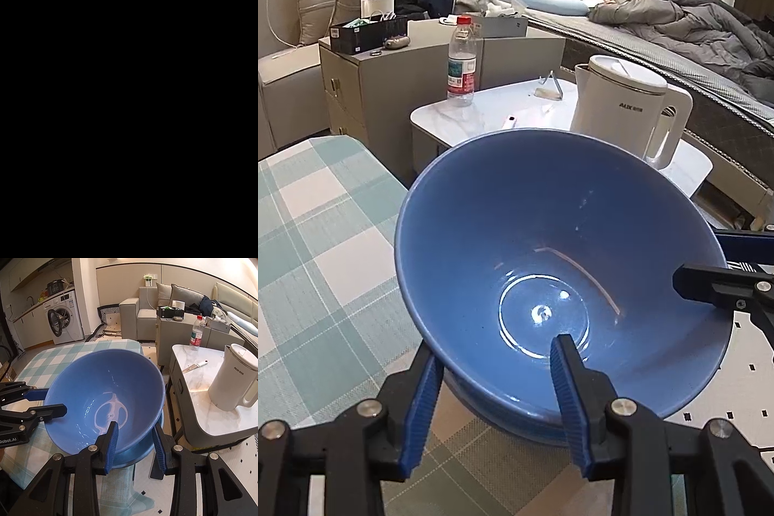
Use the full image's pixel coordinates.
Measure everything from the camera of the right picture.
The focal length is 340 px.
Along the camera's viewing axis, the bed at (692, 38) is 144.4 centimeters out.
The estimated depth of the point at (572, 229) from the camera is 21.4 centimeters.
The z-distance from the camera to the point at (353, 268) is 29.7 centimeters.
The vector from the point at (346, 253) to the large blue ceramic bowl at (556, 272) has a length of 21.8 centimeters.
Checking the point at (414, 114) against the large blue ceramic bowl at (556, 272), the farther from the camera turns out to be the point at (414, 114).
